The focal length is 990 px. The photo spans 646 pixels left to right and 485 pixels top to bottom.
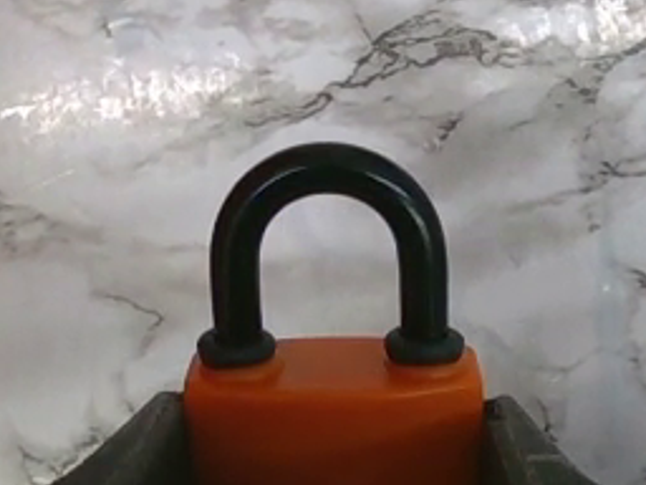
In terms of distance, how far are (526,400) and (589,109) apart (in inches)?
2.92

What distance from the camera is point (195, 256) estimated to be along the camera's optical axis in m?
0.240

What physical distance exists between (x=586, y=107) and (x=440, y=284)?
122 millimetres

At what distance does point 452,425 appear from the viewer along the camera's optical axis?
132mm

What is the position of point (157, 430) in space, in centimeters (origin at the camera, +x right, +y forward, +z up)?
(-2.1, 12.7, -2.4)

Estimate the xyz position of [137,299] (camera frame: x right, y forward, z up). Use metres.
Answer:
(-0.044, 0.241, -0.014)

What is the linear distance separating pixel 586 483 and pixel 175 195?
0.153 m

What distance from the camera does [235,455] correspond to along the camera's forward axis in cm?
13.3

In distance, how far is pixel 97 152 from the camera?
237mm

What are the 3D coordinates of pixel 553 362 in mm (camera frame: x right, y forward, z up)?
(59, 247, -30)

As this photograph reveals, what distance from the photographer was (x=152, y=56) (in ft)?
0.770

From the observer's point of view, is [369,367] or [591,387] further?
[591,387]

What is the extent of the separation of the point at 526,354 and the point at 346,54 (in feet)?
0.283

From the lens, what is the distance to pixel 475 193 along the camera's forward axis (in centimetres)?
24.1

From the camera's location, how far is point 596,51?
239 millimetres

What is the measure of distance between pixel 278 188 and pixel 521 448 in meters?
0.046

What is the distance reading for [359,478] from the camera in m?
0.131

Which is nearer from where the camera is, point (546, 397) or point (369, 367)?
point (369, 367)

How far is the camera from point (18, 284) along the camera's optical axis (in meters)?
0.239

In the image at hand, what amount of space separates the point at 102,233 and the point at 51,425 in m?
0.049
